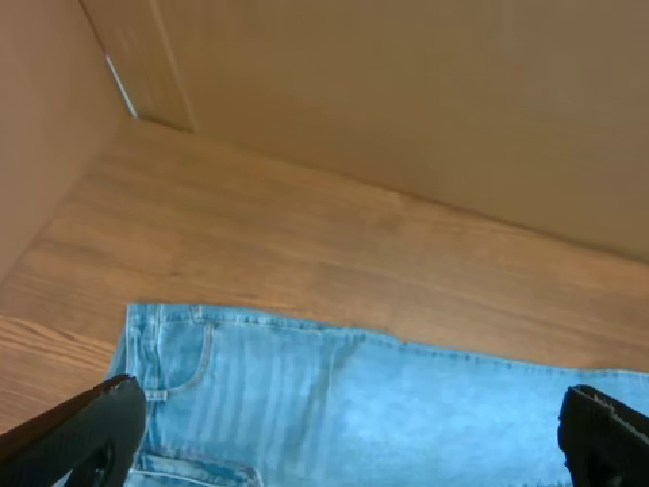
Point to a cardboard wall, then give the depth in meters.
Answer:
(461, 95), 0.544 meters

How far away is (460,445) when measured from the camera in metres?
0.55

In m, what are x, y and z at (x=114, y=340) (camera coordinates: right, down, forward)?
(-0.274, 0.126, 0.590)

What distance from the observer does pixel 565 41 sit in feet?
1.47

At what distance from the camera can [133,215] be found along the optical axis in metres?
0.69

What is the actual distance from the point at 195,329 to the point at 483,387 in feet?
1.32

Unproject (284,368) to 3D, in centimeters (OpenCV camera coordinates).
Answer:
(-5.2, 16.5, 58.5)

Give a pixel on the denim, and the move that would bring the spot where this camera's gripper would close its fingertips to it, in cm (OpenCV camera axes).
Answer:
(394, 394), offset (8.7, 16.7, 48.4)

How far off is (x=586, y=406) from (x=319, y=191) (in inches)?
26.47

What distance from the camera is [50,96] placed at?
1.968ft

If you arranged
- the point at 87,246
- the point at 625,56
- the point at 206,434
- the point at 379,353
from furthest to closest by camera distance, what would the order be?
the point at 87,246 > the point at 379,353 > the point at 206,434 > the point at 625,56

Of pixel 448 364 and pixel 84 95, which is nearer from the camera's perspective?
pixel 448 364

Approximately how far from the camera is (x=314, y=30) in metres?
0.52

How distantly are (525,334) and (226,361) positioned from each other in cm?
43.3

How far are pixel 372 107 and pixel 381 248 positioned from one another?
21.7cm

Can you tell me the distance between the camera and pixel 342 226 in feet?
2.33

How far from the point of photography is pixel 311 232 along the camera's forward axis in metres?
0.70

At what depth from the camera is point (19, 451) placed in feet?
0.21
